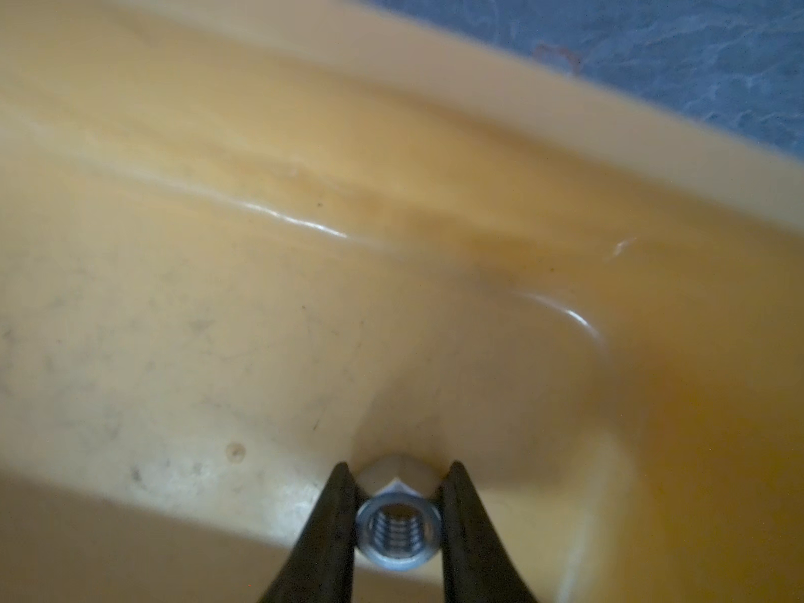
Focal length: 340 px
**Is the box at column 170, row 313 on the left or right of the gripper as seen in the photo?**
left

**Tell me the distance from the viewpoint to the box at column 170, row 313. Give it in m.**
0.091

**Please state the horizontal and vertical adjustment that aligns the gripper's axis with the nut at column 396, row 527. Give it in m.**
right by 0.000 and down by 0.006

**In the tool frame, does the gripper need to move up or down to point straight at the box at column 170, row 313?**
up

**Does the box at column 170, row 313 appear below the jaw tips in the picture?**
no

